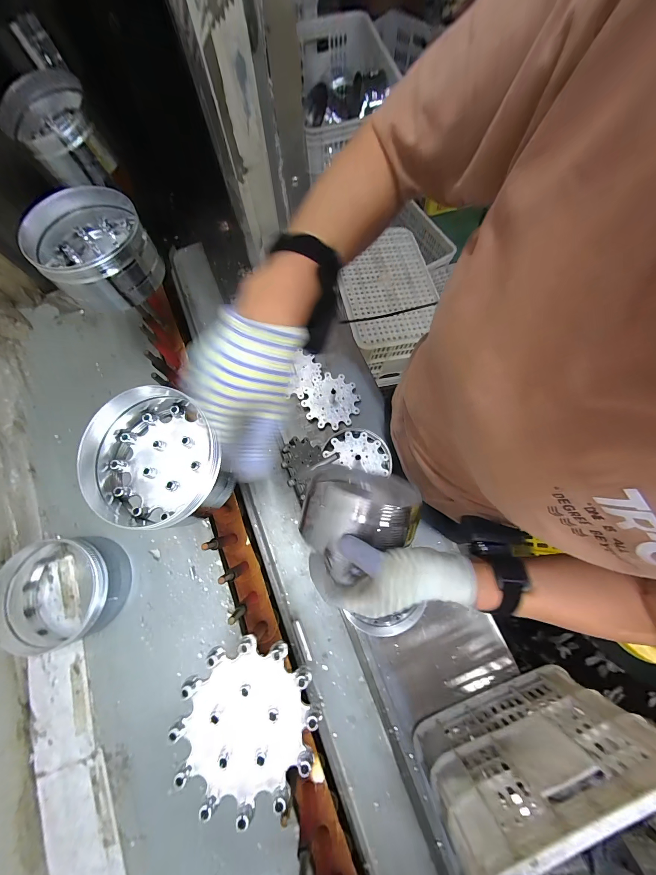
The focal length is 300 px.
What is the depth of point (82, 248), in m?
0.428
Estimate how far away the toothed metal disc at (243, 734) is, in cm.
31.0
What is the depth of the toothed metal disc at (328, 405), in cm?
76.8
